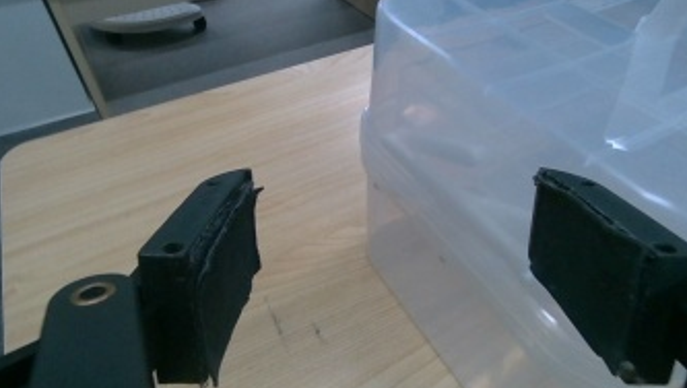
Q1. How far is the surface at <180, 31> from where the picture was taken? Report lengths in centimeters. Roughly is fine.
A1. 182 cm from the camera.

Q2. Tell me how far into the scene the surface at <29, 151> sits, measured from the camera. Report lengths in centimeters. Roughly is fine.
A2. Roughly 40 cm from the viewpoint.

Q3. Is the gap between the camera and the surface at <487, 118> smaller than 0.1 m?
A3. No

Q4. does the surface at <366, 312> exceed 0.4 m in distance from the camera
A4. No

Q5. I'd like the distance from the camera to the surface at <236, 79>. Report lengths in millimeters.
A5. It's about 1568 mm away.

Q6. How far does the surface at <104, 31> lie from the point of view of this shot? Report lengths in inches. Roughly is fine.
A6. It's 70 in away.

